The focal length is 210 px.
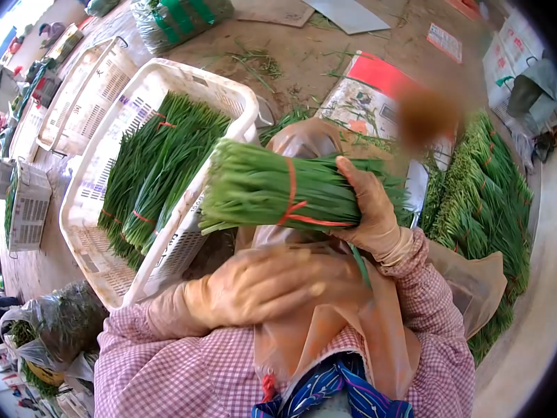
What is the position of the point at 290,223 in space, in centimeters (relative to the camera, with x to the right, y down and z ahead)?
(1.4, 1.7, 25.6)

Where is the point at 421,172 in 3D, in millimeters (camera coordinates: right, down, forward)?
(555, -142, 681)

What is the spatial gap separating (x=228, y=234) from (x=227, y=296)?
22.35 inches

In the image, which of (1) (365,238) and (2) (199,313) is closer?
(2) (199,313)

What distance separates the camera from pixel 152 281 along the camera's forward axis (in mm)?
483

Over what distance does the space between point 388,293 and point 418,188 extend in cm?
62.3

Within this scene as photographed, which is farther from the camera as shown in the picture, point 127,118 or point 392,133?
point 392,133

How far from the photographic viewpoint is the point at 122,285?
0.501 metres

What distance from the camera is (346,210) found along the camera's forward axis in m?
0.267

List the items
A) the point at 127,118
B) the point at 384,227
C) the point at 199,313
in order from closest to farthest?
the point at 199,313 < the point at 384,227 < the point at 127,118

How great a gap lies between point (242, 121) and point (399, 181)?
13.25 inches

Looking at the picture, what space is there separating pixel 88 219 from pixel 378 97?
1.286 m

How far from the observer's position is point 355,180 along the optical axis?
255 mm

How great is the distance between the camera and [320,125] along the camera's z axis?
0.327m

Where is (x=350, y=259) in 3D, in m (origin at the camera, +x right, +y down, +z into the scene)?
(0.119, 0.082, 0.330)

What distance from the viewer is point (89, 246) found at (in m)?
0.519

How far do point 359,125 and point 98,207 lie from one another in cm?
105.8

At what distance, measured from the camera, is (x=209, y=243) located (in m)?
0.755

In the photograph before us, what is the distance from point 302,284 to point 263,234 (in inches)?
6.47

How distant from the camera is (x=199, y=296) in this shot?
236 mm

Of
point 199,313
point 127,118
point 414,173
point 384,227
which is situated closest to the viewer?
point 199,313

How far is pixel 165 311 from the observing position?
22.4cm

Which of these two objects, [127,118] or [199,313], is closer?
[199,313]
